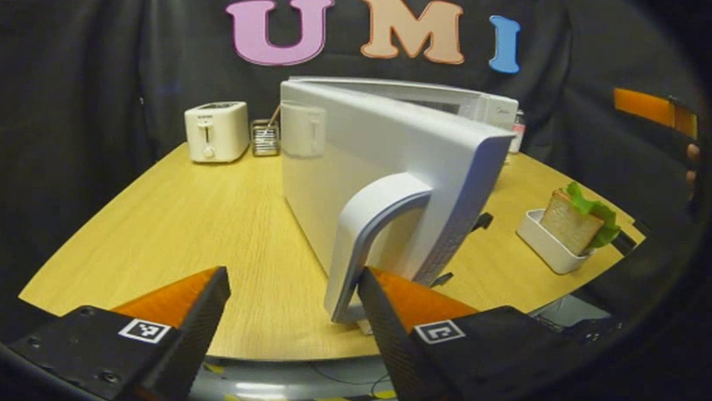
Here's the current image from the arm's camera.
distance to the point at x=513, y=153 minus distance to the point at x=419, y=299:
71.5 centimetres
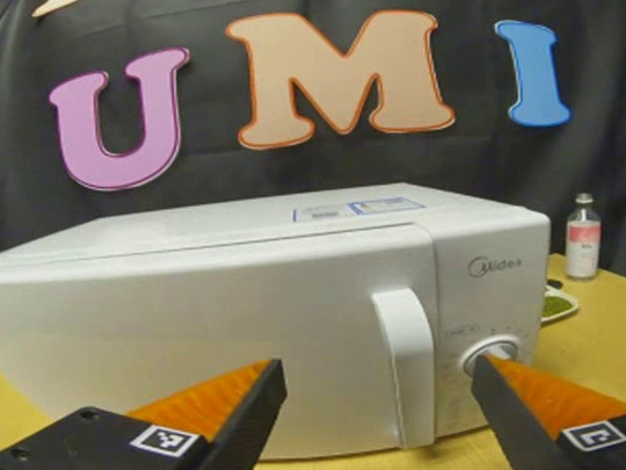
distance to the point at x=115, y=58 minus distance to the point at x=285, y=312:
35.1 centimetres
